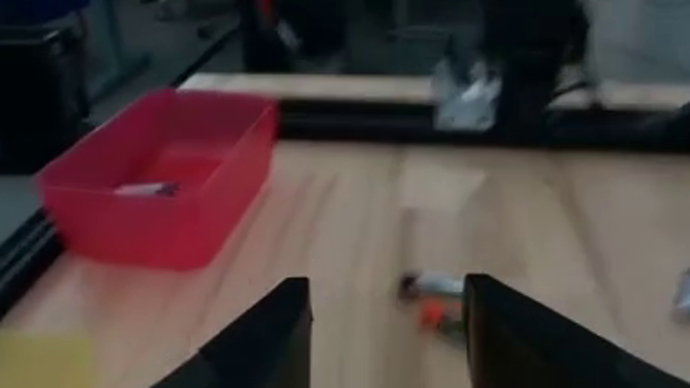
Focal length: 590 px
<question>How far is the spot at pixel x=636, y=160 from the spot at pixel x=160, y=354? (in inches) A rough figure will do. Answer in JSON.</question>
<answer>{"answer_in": 18}</answer>
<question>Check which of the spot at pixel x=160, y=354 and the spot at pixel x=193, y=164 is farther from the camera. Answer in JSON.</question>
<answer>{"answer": "spot at pixel x=193, y=164"}</answer>
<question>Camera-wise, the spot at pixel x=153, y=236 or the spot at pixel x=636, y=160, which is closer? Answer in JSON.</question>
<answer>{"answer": "spot at pixel x=153, y=236"}</answer>
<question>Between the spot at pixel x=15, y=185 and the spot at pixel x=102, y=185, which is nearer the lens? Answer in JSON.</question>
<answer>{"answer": "spot at pixel x=102, y=185"}</answer>
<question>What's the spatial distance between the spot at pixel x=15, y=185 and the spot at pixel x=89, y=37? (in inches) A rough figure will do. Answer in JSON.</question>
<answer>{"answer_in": 53}</answer>
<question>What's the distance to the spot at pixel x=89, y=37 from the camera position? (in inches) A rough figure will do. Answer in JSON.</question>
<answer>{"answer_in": 128}</answer>
